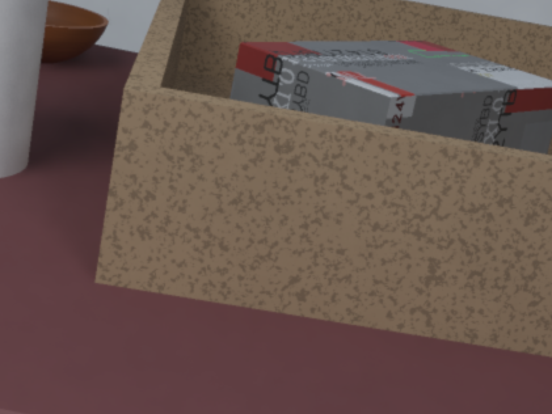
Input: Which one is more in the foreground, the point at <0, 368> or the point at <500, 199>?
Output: The point at <0, 368>.
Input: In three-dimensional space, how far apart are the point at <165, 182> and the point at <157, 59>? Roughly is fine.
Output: 7cm.
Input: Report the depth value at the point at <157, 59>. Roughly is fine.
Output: 49cm.
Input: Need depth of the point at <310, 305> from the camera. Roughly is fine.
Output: 46cm.
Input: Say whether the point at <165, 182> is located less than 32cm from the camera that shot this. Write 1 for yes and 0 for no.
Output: 0
